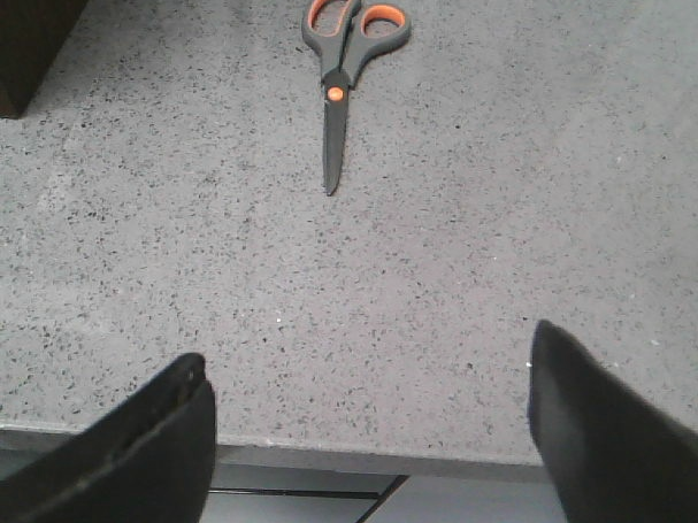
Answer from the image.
**Question:** If we want the gripper closer to the scissors near (x=346, y=50), do we nudge it right or left?
**Answer:** Left.

**Question:** Toward which side edge of the image should the orange pivot rivet near (x=336, y=93) be moved to line up with the gripper?
**Answer:** Right.

